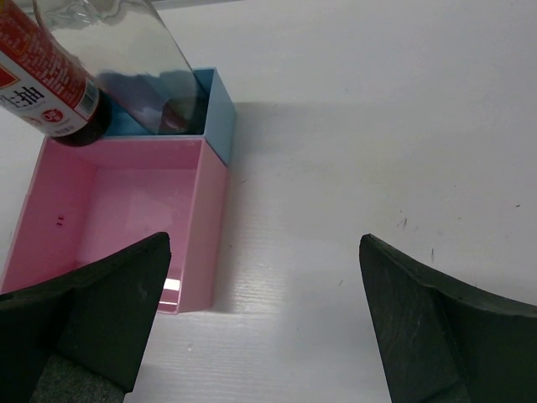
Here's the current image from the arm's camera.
[INFO] left or right the glossy pink tray at 126,210: Left
[INFO] TCP lateral offset to the blue tray at 216,101: Left 5.2 cm
